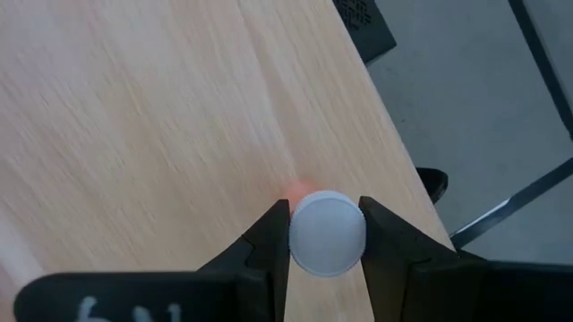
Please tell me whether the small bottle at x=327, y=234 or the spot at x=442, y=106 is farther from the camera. the spot at x=442, y=106
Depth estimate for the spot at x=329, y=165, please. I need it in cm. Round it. 16 cm
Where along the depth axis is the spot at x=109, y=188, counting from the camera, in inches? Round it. 6 in
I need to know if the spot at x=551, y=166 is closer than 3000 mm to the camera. yes
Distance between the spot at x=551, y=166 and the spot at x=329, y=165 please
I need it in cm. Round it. 149 cm
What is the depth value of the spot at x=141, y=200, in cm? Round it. 15 cm
